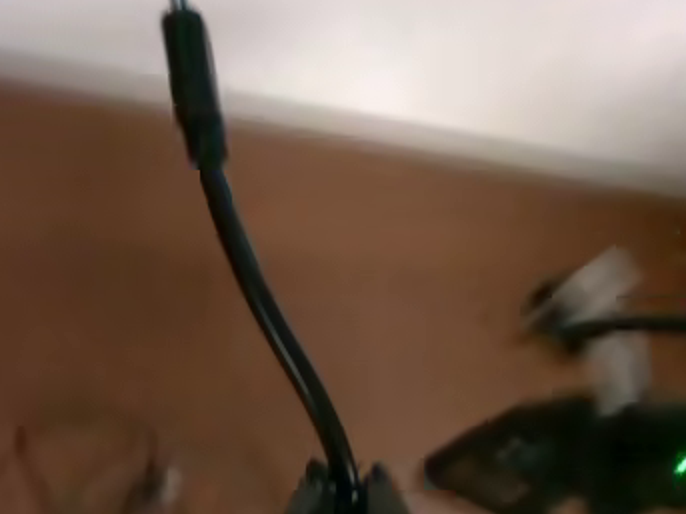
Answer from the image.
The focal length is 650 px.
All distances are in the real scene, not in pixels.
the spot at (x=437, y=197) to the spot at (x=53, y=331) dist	410 mm.
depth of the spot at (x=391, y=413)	599 mm.
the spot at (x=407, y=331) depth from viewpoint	639 mm.
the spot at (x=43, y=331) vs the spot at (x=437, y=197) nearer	The spot at (x=43, y=331).
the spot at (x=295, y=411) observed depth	561 mm.
